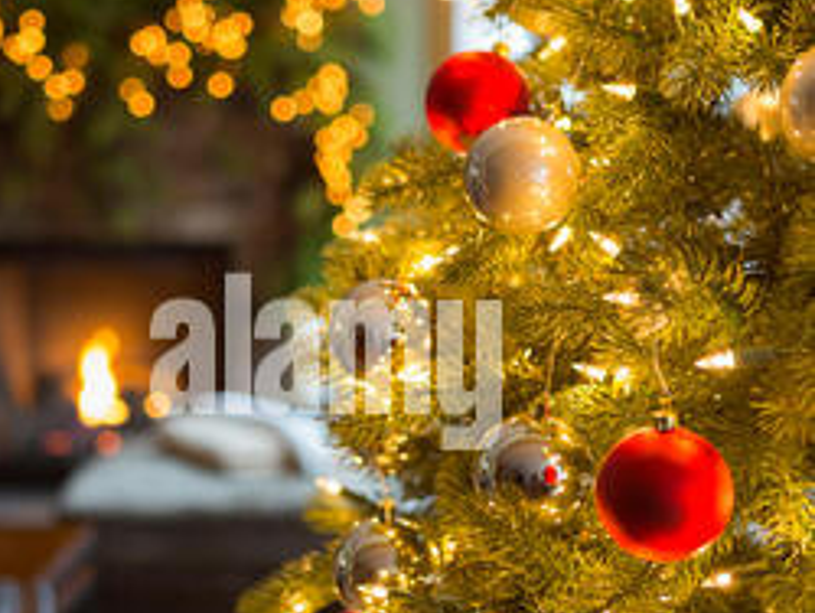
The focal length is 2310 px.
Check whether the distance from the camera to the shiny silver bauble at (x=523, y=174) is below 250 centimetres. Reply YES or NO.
YES

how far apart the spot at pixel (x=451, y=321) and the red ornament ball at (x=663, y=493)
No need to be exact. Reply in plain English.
Straight line: 29 centimetres.

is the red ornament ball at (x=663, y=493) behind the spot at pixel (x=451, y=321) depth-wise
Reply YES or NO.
NO

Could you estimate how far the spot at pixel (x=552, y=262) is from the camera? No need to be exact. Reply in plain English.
Maybe 154 centimetres.

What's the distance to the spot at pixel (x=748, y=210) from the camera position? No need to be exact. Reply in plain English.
155 centimetres, roughly.

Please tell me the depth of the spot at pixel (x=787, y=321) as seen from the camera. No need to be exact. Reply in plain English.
Approximately 146 centimetres.

